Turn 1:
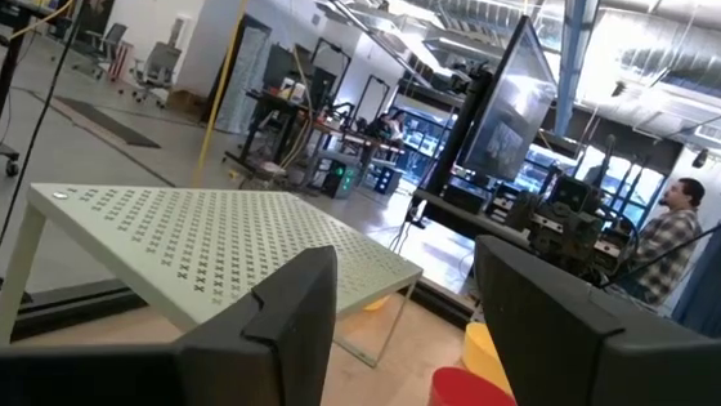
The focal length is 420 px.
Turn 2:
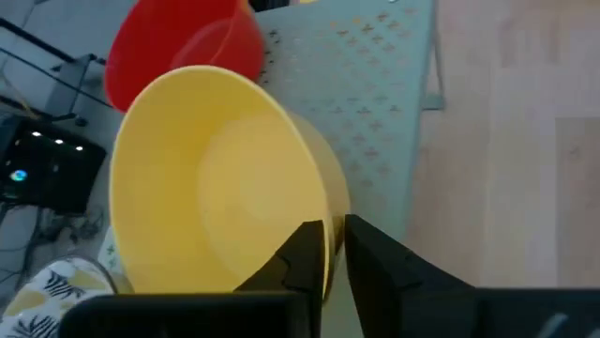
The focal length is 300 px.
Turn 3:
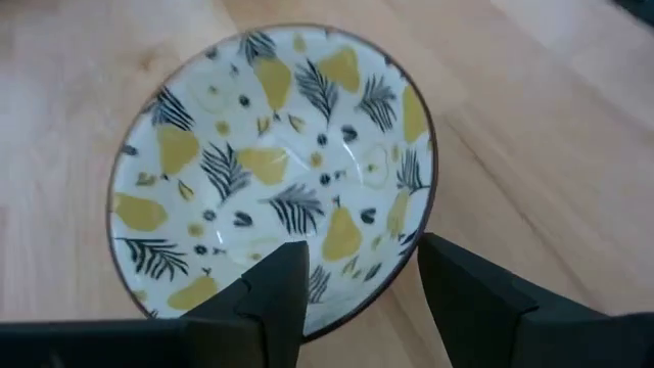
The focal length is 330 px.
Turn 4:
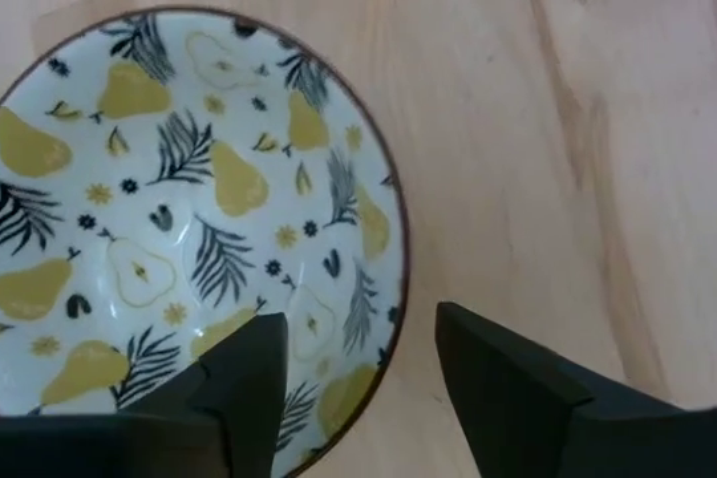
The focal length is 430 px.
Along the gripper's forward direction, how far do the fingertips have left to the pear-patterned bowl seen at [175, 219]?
4.4 centimeters
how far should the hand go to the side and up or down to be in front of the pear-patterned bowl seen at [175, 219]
5.9 centimeters left and 1.3 centimeters up
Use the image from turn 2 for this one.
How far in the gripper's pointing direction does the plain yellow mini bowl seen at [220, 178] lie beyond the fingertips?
4.9 centimeters
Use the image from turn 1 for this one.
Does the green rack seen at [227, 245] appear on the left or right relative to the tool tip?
left
